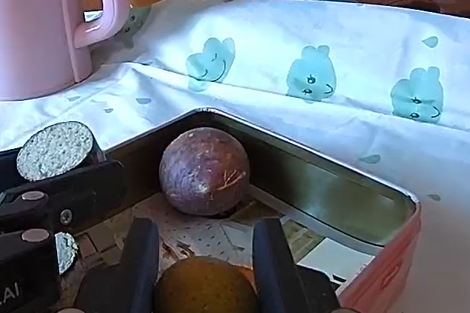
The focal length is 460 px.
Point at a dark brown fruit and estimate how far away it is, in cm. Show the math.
Pixel: (205, 165)
Edges: (159, 171), (249, 171)
Size in the image = 249 - 159 = 90 px
True size ≈ 4.7 cm
Depth = focal length × true size / size in the image = 460 × 4.7 / 90 = 24.0 cm
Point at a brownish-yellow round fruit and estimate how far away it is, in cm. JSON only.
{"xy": [205, 308], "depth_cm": 9.8}
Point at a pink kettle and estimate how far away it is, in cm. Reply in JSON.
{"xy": [26, 37], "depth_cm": 41.5}
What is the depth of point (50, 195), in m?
0.143
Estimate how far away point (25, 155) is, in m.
0.172
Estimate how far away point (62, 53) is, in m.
0.439
